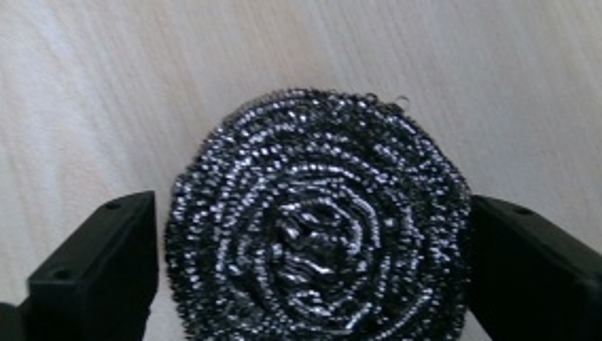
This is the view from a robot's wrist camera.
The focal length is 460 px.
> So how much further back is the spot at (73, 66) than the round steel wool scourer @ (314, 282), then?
approximately 25 millimetres
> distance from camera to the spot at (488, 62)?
approximately 120 millimetres
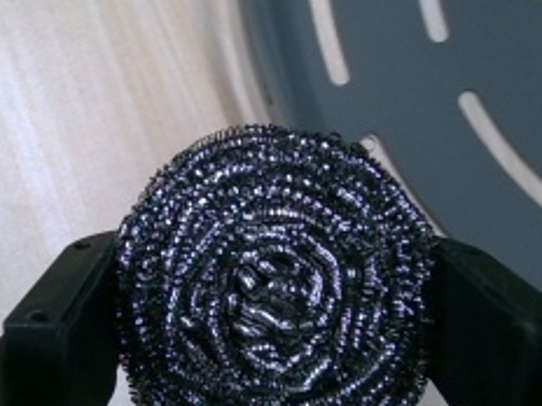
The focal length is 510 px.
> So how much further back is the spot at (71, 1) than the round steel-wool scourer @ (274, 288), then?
approximately 122 millimetres
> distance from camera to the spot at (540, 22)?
approximately 204 millimetres
